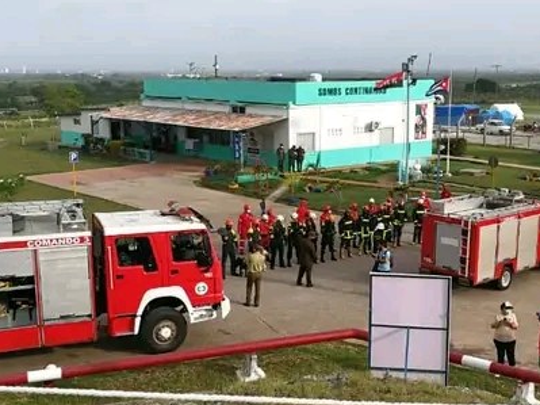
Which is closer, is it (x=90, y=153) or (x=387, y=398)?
(x=387, y=398)

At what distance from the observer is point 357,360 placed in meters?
13.0

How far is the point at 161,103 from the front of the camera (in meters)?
49.1

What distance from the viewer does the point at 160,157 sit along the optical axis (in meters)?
45.1

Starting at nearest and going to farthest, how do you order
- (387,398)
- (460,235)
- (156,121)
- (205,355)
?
(387,398) → (205,355) → (460,235) → (156,121)

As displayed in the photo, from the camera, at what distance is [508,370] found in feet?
33.6

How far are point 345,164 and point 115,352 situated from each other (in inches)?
1115

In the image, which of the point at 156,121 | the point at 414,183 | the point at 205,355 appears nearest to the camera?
the point at 205,355

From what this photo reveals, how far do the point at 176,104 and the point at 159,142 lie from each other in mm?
2509

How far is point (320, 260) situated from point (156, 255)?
8.33 meters

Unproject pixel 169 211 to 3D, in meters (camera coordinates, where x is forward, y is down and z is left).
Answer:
(14.85, 0.18, 1.85)

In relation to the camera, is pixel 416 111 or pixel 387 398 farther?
pixel 416 111

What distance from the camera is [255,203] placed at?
30580 mm

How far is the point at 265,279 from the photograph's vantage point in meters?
19.2

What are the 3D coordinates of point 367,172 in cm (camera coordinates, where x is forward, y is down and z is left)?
(3863, -145, -475)

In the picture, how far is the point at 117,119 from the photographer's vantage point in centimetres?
4826

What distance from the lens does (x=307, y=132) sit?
39808mm

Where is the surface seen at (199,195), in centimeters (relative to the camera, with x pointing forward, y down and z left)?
(3230, -27, 283)

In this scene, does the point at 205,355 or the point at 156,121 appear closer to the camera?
the point at 205,355

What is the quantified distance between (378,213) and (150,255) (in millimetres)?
9924

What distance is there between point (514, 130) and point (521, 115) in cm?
922

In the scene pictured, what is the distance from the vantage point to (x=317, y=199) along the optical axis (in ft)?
100

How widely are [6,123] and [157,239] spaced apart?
64858 millimetres
